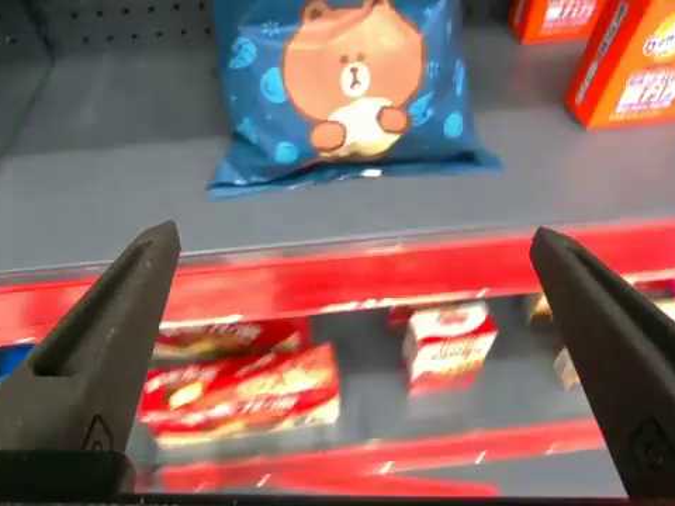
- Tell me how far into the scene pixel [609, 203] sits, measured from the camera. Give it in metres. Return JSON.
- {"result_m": 0.308}
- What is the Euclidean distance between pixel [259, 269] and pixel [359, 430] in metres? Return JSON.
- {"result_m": 0.386}
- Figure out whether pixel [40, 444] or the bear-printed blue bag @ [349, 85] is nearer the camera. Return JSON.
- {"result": "pixel [40, 444]"}
